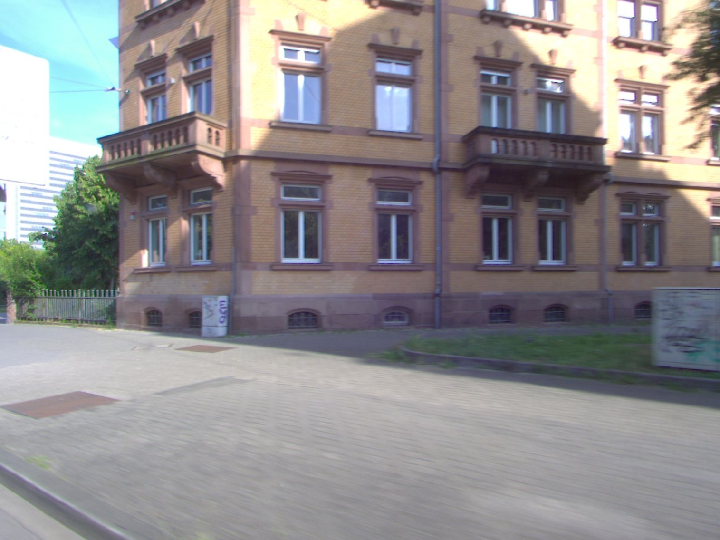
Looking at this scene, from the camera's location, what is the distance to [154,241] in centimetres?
1516

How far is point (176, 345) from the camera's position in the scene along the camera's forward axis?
1076 cm

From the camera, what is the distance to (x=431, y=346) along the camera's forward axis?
8355 millimetres

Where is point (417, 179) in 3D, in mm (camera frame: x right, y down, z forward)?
(1721, -2549, 13677)

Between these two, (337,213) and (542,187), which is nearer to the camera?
(337,213)

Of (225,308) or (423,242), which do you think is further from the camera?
(423,242)

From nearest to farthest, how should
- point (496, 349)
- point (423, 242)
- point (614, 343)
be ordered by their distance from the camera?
point (496, 349) < point (614, 343) < point (423, 242)

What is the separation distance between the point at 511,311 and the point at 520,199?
11.0ft

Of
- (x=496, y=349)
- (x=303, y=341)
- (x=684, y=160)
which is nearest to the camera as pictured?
(x=496, y=349)

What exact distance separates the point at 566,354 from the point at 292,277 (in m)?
7.61

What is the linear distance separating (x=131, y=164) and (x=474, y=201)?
9.92 metres

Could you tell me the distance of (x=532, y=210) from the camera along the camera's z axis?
14.4 m

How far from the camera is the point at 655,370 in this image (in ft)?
20.0

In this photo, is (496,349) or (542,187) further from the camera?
(542,187)

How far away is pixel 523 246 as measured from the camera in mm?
14271

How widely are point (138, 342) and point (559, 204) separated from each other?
14.1 metres

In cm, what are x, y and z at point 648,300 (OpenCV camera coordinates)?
(982, 98, 1543)

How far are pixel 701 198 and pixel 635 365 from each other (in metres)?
13.7

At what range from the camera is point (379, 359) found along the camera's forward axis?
819 cm

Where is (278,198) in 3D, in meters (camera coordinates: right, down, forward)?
(-2.20, -1.86, 12.79)

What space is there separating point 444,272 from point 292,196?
230 inches

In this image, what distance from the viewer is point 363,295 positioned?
13166 millimetres

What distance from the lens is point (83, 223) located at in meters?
37.4
